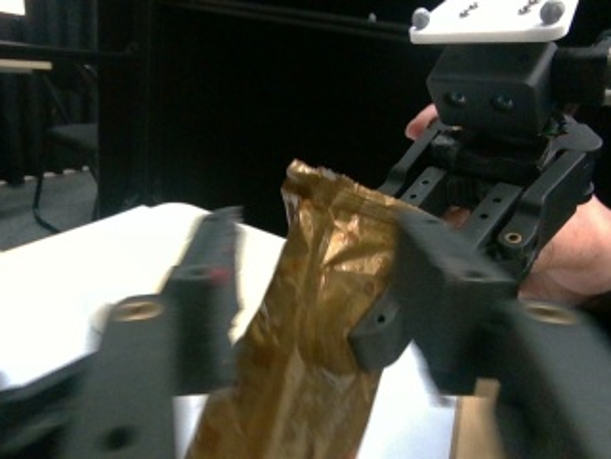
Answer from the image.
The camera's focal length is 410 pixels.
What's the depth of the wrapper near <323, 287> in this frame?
135mm
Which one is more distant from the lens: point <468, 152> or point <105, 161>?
Point <105, 161>
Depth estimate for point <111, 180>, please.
1426mm
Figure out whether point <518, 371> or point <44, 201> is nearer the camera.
Point <518, 371>
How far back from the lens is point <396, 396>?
379mm
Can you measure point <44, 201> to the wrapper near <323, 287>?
2221mm
